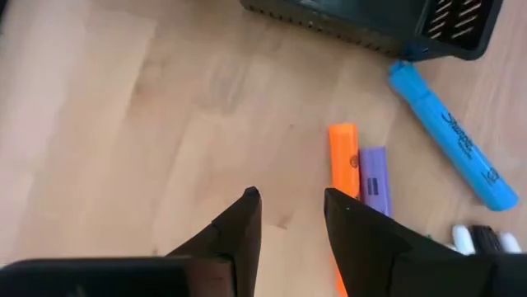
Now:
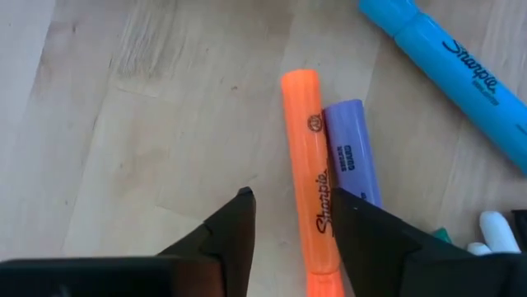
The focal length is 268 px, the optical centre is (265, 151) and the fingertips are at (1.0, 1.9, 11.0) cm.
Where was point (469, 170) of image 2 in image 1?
[449, 198]
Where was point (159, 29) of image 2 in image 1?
[234, 75]
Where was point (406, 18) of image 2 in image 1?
[420, 94]
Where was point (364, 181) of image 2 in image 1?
[383, 202]
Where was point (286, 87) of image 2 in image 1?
[333, 133]
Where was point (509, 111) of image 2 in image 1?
[477, 163]
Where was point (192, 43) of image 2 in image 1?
[260, 89]
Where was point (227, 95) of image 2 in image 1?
[286, 131]
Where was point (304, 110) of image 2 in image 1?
[346, 152]
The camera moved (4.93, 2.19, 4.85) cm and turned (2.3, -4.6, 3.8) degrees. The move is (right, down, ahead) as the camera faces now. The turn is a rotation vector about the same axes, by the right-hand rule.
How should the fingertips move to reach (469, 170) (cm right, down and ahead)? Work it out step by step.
Same point in image 1: (449, 198)
Lens distortion: small
Without the rotation = (449, 198) rotated by (-2.3, 4.6, -3.8) degrees = (487, 199)
Parallax in y = 199 - 170 = 29 px
Pixels from centre = 199 - 151 = 48 px
Depth = (focal length · move down - pixels from centre · move ahead) / parallax = (268 · 2.19 - 48 · 4.85) / 29 = (586.92 - 232.8) / 29 = 354.12 / 29 = 12.2 cm
Right of the camera = (x - centre x) · depth / focal length = (469 - 265) · 12.2 / 268 = 9.3 cm
Down from the camera = (y - centre y) · depth / focal length = (170 - 151) · 12.2 / 268 = 0.9 cm
Offset = (right, down, depth) - fingertips = (9.3, 0.9, 12.2) - (1.0, 1.9, 11.0) = (8.3, -1.0, 1.2) cm
Is that point where the fingertips would close? no
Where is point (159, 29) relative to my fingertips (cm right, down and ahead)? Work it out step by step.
Same point in image 1: (234, 75)
Lens distortion: small
Without the rotation = (234, 75) rotated by (-2.3, 4.6, -3.8) degrees = (251, 88)
Parallax in x = 251 - 159 = 92 px
Pixels from centre = 251 - 265 = -14 px
Depth = (focal length · move right - pixels from centre · move ahead) / parallax = (268 · 4.93 - (-14) · 4.85) / 92 = (1321.24 - (-67.9)) / 92 = 1389.14 / 92 = 15.1 cm
Right of the camera ≈ -6.1 cm
Down from the camera ≈ -7.0 cm
Offset = (right, down, depth) - fingertips = (-6.1, -7.0, 15.1) - (1.0, 1.9, 11.0) = (-7.1, -8.9, 4.1) cm
Is that point where the fingertips would close? no
